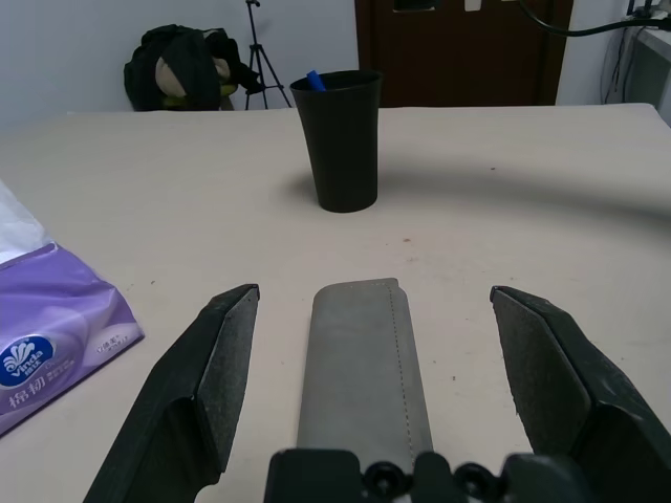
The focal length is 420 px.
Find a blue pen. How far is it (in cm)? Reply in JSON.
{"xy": [316, 83], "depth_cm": 38.2}
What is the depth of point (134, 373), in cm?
25.7
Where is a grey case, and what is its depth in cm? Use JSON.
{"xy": [364, 406], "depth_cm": 18.6}
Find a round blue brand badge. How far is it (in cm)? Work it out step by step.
Location: (26, 355)
Opposite edges: (9, 346), (33, 372)
Size in pixels = √((33 - 9)² + (372 - 346)²) = 35 px
True size ≈ 1.9 cm
Distance from the camera = focal length × true size / size in pixels = 420 × 1.9 / 35 = 22.8 cm
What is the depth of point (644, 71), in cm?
170.2
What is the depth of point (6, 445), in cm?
22.3
